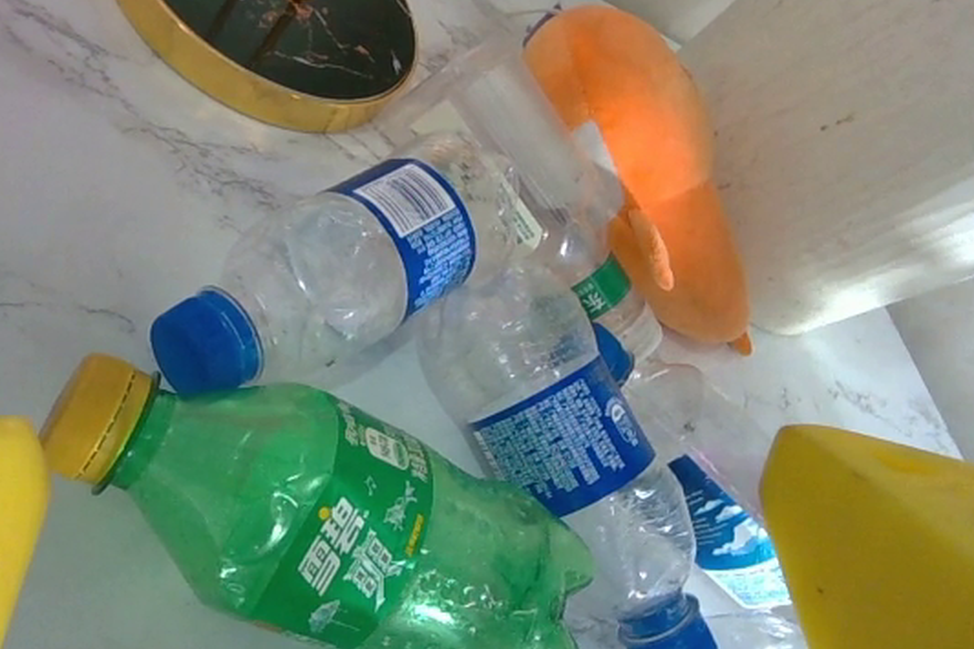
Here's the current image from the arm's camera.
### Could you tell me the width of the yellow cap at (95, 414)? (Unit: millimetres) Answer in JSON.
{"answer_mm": 18}

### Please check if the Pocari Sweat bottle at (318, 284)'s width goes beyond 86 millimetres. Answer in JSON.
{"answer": false}

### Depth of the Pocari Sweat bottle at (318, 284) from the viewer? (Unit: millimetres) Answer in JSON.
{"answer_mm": 221}

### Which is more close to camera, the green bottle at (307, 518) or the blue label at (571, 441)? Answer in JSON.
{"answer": "green bottle"}

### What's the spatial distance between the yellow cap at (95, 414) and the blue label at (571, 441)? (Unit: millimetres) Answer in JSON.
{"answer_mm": 156}

